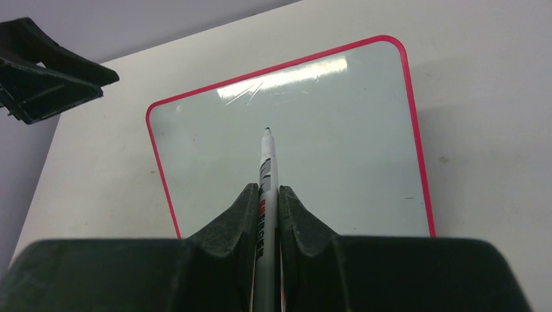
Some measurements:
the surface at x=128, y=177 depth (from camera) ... 60.9 cm.
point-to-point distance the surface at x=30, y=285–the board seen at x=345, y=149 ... 31.9 cm.
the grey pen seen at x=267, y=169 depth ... 14.9 cm.
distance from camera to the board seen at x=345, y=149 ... 32.8 cm.
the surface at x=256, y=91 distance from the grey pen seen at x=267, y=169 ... 24.1 cm.
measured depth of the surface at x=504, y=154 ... 36.4 cm.
